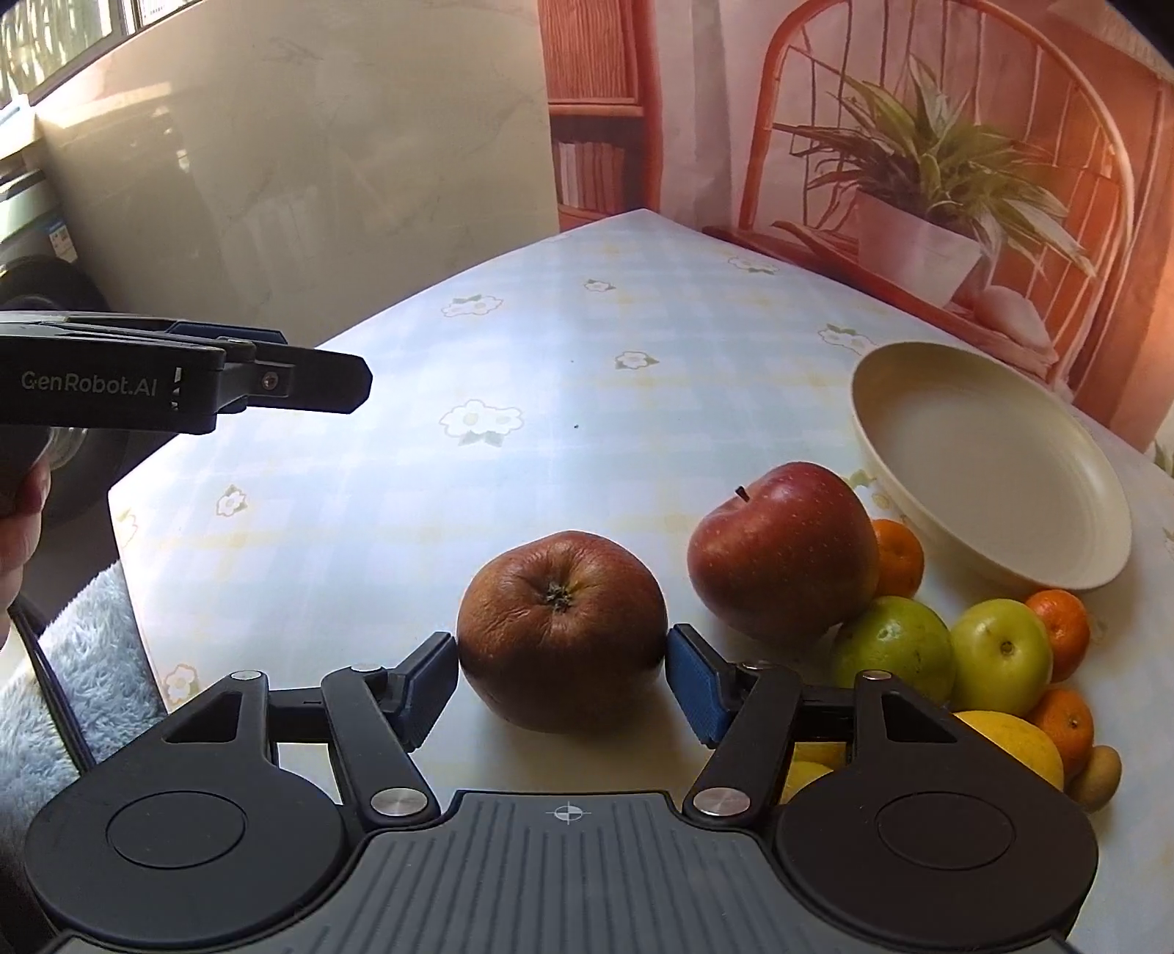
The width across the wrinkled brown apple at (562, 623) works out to 5.0 centimetres.
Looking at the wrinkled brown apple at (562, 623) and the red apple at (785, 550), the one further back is the red apple.
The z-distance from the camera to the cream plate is 24.0 centimetres.
